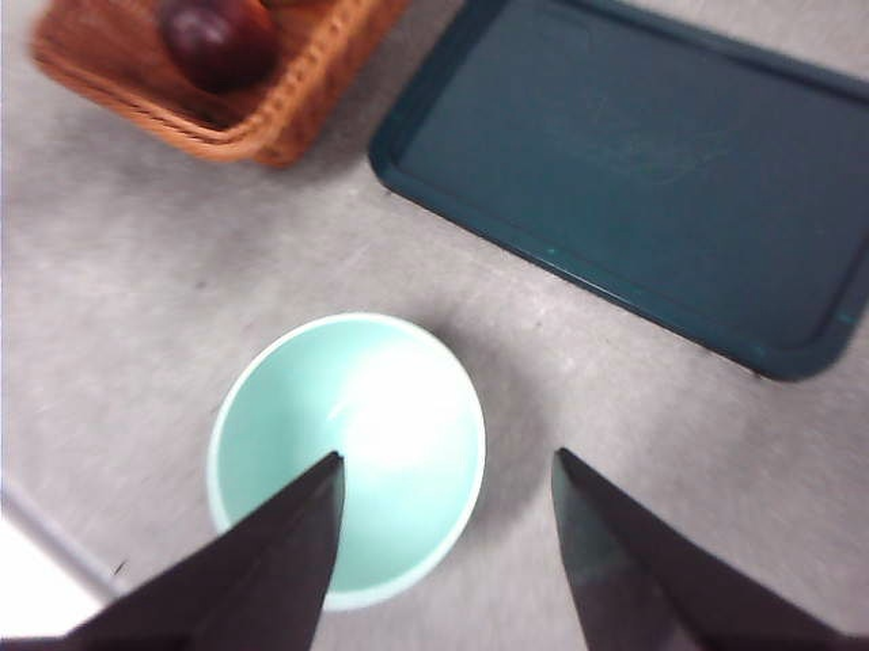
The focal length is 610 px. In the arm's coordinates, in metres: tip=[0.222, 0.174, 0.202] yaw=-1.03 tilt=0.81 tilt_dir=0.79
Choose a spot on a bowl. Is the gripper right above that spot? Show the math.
Bowl: at (367, 387)
Where the gripper would land: (540, 536)
Offset right in the picture ≈ -0.085 m
Offset up in the picture ≈ 0.073 m
Picture right, in the arm's axes = (cos(yaw), sin(yaw)) = (cos(-1.03), sin(-1.03)) = (0.515, -0.857)
Picture up, in the arm's axes = (-sin(yaw), cos(yaw)) = (0.857, 0.515)
Move = offset right × picture right + offset up × picture up = -0.085 × (0.515, -0.857) + 0.073 × (0.857, 0.515) = (0.019, 0.110) m
Goal = tip + move = (0.222, 0.174) + (0.019, 0.110) = (0.241, 0.284) m
Distance to move = √(0.019² + 0.110²) = 0.112 m
Lined up (within 0.02 m)? 0.112 ≥ 0.02, so no
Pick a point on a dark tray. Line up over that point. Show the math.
Dark tray: at (676, 166)
Where the gripper would land: (540, 536)
Offset right in the picture ≈ 0.081 m
Offset up in the picture ≈ 0.182 m
Picture right, in the arm's axes = (cos(yaw), sin(yaw)) = (cos(-1.03), sin(-1.03)) = (0.515, -0.857)
Picture up, in the arm's axes = (-sin(yaw), cos(yaw)) = (0.857, 0.515)
Move = offset right × picture right + offset up × picture up = 0.081 × (0.515, -0.857) + 0.182 × (0.857, 0.515) = (0.198, 0.024) m
Goal = tip + move = (0.222, 0.174) + (0.198, 0.024) = (0.420, 0.198) m
Distance to move = √(0.198² + 0.024²) = 0.199 m
Already lined up (within 0.02 m)? 0.199 ≥ 0.02, so no
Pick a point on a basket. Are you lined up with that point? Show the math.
Basket: at (98, 46)
Where the gripper would land: (540, 536)
Offset right in the picture ≈ -0.255 m
Offset up in the picture ≈ 0.291 m
Picture right, in the arm's axes = (cos(yaw), sin(yaw)) = (cos(-1.03), sin(-1.03)) = (0.515, -0.857)
Picture up, in the arm's axes = (-sin(yaw), cos(yaw)) = (0.857, 0.515)
Move = offset right × picture right + offset up × picture up = -0.255 × (0.515, -0.857) + 0.291 × (0.857, 0.515) = (0.118, 0.368) m
Goal = tip + move = (0.222, 0.174) + (0.118, 0.368) = (0.340, 0.542) m
Distance to move = √(0.118² + 0.368²) = 0.386 m
Lined up (within 0.02 m)? 0.386 ≥ 0.02, so no
